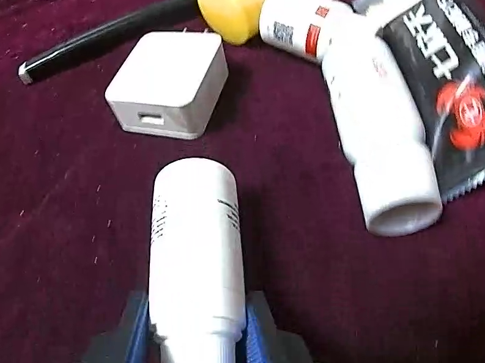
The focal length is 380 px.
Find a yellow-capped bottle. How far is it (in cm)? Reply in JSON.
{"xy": [274, 15], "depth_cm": 16.0}
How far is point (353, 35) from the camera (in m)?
0.138
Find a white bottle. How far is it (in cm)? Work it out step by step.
Position in the image: (194, 236)
Edge pixels: (149, 315), (246, 310)
Size in pixels = sqrt((246 - 149)^2 + (315 - 310)^2) = 97 px
Actual size: about 2.8 cm
Depth = focal length * actual size / size in pixels = 380 * 2.8 / 97 = 11.0 cm
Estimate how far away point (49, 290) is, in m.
0.149
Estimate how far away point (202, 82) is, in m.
0.156
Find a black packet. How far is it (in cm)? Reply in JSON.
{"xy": [469, 70], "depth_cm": 11.2}
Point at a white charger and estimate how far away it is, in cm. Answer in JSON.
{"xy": [169, 95], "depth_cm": 15.5}
